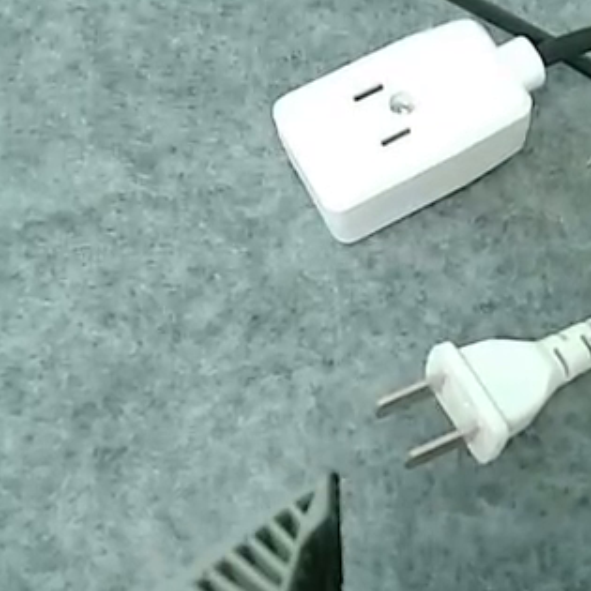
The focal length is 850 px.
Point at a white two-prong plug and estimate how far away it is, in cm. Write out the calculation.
Location: (492, 387)
Opposite edges: (467, 348), (532, 421)
Size in the image = sqrt((532 - 467)^2 + (421 - 348)^2) = 98 px
Actual size: about 1.7 cm
Depth = focal length * actual size / size in the image = 850 * 1.7 / 98 = 14.7 cm
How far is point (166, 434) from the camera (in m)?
0.151
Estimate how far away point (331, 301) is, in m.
0.160
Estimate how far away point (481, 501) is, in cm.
15.3
